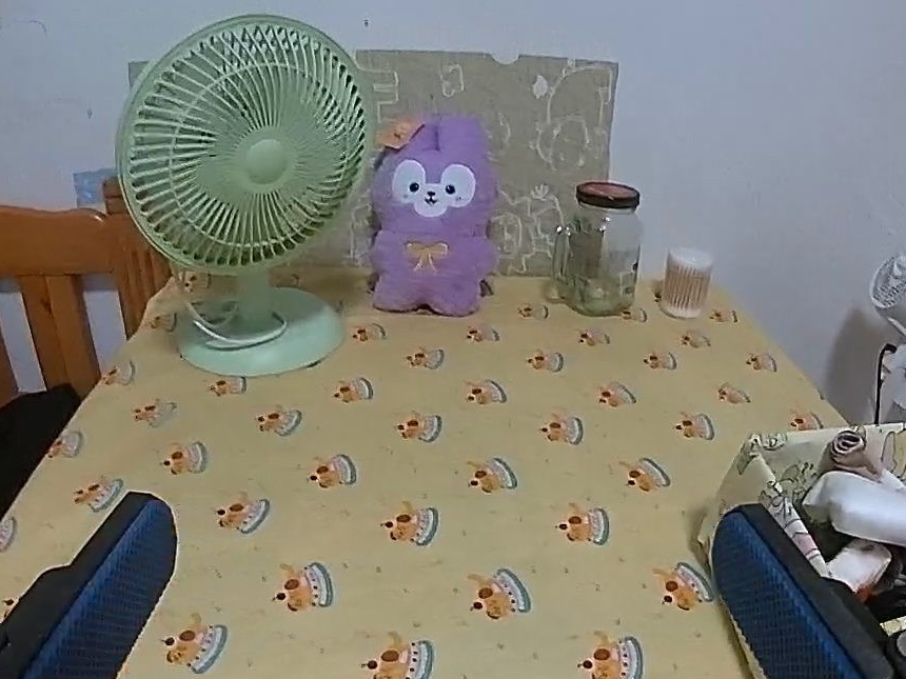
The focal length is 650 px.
Turned a quarter turn clockwise, would the green desk fan sit above the purple plush bunny in the picture?
Answer: Yes.
Suppose a cable pulls the green desk fan and the purple plush bunny toward the lens at the same speed. Does the green desk fan arrive first?
Answer: Yes.
Which side of centre would the cotton-swab tub at pixel (689, 280) appear on in a copy of this photo wrongly mirrored left-to-right twice, right or left?
Answer: Right.
Suppose a depth sensor read the purple plush bunny as exactly as far away as the green desk fan, and the reading for the green desk fan was accurate. Was the reading for the purple plush bunny too high or too low?
Answer: Too low.
A curtain drawn across the picture starting from the right side would cover which first, the green desk fan or the purple plush bunny?
Answer: The purple plush bunny.
